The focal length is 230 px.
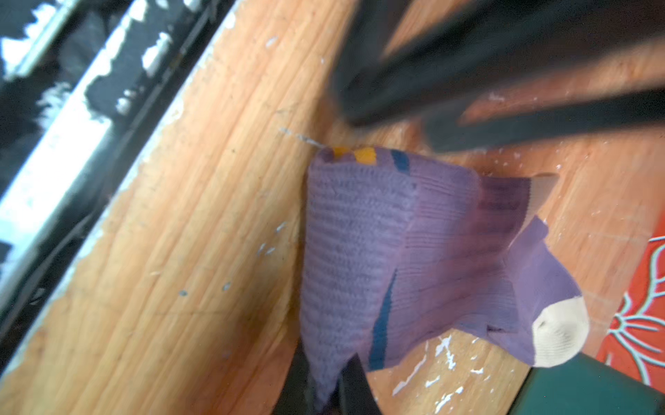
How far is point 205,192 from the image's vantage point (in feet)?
0.239

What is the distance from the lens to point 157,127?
65mm

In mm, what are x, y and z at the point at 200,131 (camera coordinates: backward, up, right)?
(-69, 19, -37)

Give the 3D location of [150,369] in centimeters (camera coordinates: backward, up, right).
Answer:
(-7.5, -5.1, -5.6)

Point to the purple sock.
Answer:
[378, 251]

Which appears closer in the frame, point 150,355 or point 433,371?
point 150,355

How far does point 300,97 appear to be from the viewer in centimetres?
8.1

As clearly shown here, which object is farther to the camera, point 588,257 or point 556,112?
point 588,257

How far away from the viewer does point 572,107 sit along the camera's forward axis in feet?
0.208

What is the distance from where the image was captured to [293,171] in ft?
0.278

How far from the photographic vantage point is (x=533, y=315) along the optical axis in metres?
0.202

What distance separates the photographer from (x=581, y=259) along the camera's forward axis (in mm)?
271

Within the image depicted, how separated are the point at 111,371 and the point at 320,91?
0.107m

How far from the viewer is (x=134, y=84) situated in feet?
0.206

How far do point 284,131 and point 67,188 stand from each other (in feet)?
0.198

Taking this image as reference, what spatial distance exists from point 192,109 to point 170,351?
0.074 metres

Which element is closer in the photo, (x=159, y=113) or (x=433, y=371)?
(x=159, y=113)

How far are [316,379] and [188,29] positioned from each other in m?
0.100
